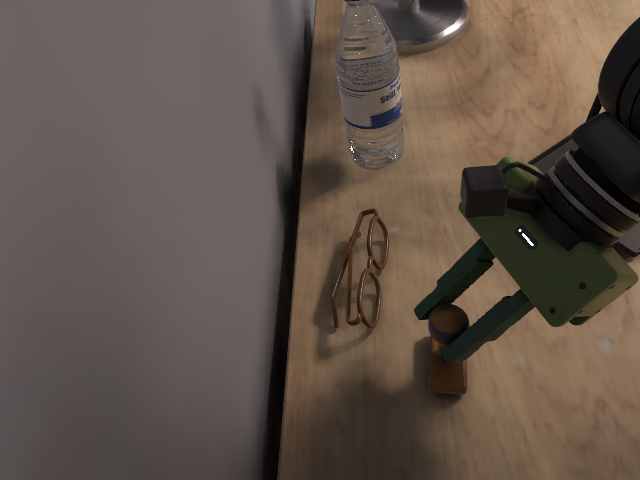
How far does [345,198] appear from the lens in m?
0.64

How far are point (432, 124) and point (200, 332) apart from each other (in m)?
0.44

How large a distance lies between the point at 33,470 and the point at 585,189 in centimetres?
31.9

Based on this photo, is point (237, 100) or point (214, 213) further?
point (237, 100)

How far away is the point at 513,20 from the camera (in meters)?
0.81

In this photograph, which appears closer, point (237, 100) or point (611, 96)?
point (611, 96)

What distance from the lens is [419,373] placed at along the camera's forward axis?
19.22 inches

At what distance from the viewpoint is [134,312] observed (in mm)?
283

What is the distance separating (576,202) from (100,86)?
27.8cm

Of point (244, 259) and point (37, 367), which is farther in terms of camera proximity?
point (244, 259)

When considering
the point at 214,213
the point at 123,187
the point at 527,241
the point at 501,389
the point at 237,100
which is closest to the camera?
the point at 123,187

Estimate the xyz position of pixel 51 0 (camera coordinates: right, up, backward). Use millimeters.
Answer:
(-110, 98, -234)

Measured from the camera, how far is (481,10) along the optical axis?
839 mm

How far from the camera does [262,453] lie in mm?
490

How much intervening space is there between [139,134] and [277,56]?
0.43 metres

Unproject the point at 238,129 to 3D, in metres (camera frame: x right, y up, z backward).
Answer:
(-0.071, 0.096, -0.496)

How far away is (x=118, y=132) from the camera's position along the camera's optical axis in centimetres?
28.2

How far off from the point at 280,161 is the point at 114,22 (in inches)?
14.96

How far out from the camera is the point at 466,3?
0.83 metres

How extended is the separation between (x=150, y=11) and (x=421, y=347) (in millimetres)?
342

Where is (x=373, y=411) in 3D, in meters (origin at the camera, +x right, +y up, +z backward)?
(0.044, -0.142, -0.473)

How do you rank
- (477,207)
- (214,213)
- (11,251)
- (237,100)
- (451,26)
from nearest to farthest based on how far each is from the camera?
(11,251)
(477,207)
(214,213)
(237,100)
(451,26)

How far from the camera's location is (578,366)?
0.47 m
